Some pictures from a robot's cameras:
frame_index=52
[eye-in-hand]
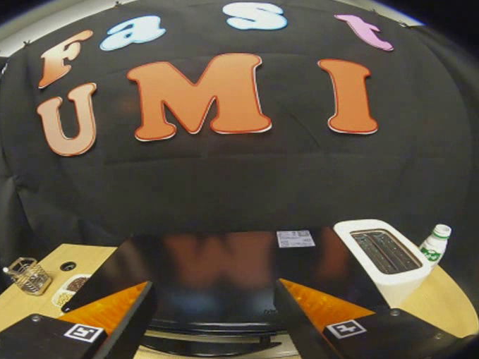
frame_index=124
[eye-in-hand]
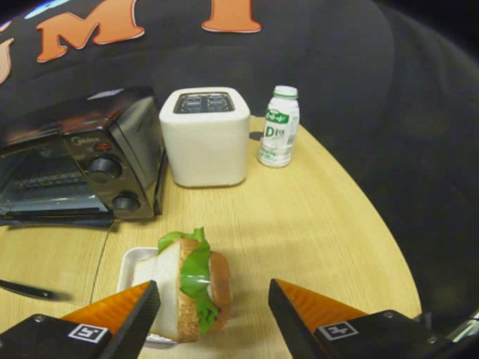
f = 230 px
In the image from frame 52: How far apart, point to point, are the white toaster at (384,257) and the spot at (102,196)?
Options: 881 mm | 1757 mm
881 mm
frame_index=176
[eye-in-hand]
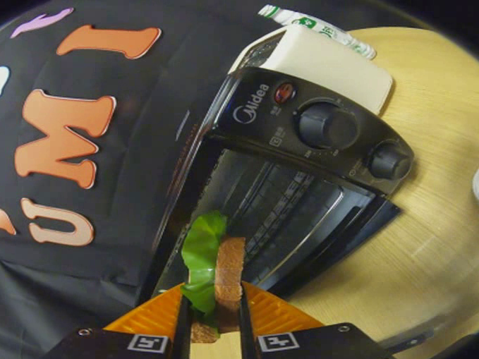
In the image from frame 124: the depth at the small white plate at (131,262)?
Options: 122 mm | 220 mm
220 mm
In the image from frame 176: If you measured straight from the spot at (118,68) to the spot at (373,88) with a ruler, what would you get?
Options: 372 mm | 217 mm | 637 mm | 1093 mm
637 mm
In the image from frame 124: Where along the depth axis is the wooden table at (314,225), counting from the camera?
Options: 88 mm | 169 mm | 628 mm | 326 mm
326 mm
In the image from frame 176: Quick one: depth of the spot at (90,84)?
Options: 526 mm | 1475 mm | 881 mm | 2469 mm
526 mm
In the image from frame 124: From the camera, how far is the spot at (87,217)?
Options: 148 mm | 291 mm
291 mm
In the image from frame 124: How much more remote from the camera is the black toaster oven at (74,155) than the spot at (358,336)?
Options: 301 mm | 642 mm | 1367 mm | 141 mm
141 mm
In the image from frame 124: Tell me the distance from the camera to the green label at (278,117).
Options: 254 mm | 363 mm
363 mm
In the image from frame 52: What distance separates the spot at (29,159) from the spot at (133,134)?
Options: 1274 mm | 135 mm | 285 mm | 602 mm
602 mm
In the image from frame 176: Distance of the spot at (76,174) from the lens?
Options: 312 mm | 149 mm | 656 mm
656 mm
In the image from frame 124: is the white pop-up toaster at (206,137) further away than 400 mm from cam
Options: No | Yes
No
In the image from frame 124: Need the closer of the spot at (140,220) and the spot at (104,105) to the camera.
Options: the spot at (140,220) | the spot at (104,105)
the spot at (104,105)
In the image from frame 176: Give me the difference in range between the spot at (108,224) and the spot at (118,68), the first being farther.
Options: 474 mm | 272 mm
272 mm
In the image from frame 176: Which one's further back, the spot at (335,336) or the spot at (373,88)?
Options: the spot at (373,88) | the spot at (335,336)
the spot at (373,88)
